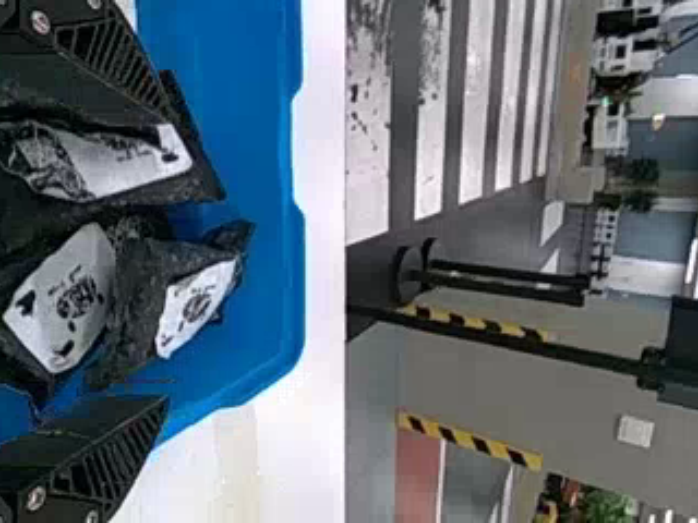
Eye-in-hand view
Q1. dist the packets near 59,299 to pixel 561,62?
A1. Approximately 6.78 m.

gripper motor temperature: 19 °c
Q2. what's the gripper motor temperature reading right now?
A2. it's reading 19 °c.

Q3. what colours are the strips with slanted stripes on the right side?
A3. they're yellow and black.

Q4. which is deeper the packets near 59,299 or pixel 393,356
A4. Pixel 393,356 is more distant.

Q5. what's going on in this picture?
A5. on the left a gripper is over wrapped packages in a bin, and on the right is a sideways view of a street with a crosswalk.

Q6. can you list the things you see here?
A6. there's a plastic bin, some wrapped packages with labels, gripper jaws, a crosswalk and some buildings.

